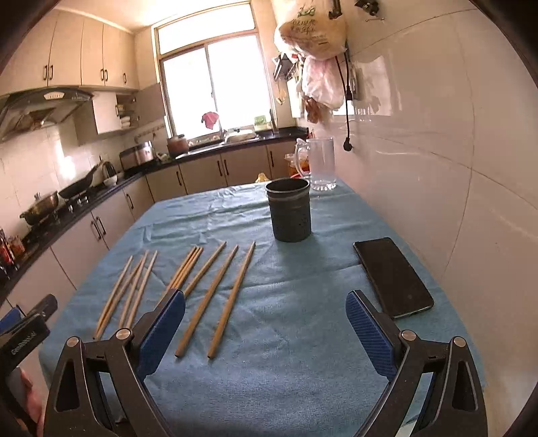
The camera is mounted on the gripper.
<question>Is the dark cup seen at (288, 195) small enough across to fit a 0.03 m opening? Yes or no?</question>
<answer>No</answer>
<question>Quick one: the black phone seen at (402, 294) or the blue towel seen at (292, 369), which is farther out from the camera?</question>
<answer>The black phone</answer>
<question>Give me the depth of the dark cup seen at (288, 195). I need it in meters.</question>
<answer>0.331 m</answer>
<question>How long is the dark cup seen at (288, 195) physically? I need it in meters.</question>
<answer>0.124 m</answer>
